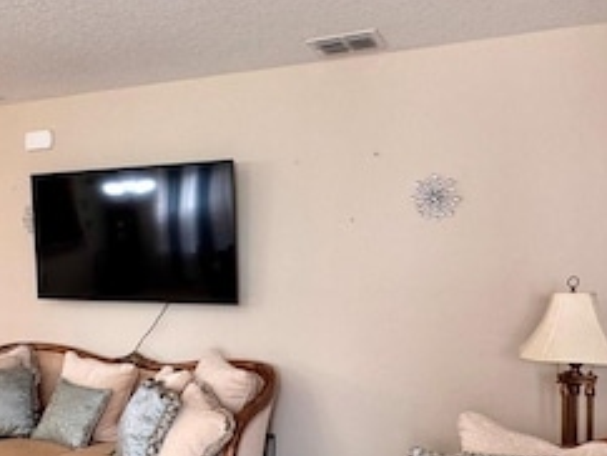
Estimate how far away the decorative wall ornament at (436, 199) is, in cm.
327.1
